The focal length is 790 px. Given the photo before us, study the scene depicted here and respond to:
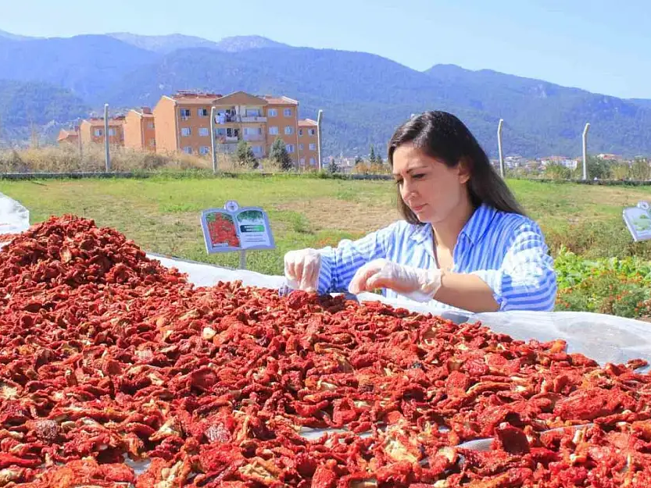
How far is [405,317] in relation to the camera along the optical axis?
2.47 meters

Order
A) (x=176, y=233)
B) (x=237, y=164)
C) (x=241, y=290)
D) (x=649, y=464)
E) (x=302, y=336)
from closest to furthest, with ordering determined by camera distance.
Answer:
(x=649, y=464) → (x=302, y=336) → (x=241, y=290) → (x=176, y=233) → (x=237, y=164)

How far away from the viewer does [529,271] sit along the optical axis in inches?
106

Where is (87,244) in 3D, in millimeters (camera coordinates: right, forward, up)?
(-1118, 3672, 0)

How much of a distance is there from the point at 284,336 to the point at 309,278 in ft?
1.80

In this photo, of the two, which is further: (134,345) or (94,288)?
(94,288)

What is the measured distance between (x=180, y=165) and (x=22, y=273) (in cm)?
1983

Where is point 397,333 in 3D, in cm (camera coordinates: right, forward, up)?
(21, 228, -26)

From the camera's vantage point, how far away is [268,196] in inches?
619

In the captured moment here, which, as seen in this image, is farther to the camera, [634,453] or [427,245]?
[427,245]

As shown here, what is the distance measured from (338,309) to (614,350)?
83 centimetres

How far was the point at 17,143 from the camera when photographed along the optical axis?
21.6 metres

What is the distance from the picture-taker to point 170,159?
2347 centimetres

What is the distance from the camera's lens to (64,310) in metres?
2.70

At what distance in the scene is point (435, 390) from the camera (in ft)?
6.09

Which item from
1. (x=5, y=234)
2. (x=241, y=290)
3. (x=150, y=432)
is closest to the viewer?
(x=150, y=432)

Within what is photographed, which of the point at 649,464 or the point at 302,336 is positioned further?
the point at 302,336

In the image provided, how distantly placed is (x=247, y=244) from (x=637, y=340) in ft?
8.87

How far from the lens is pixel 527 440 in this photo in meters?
1.57

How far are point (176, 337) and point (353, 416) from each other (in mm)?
714

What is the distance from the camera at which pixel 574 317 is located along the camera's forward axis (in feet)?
7.86

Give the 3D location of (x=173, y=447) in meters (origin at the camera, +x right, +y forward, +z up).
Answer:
(-0.31, 1.60, -0.41)

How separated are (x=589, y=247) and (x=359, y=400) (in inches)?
317
